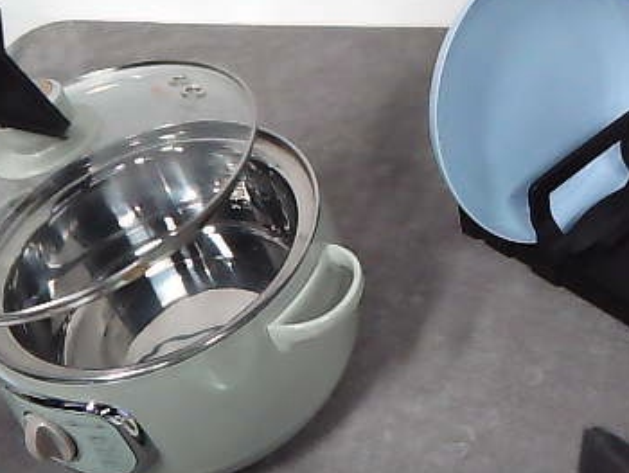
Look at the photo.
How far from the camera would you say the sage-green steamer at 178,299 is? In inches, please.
Depth: 24.6 in.
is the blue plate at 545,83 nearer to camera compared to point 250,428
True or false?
False
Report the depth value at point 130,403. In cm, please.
Roughly 45.2 cm from the viewpoint.
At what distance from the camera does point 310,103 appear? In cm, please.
It's 83.4 cm away.
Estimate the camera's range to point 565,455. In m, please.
Looks like 0.497 m.
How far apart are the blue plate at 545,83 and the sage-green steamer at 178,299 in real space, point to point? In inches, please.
approx 12.5 in
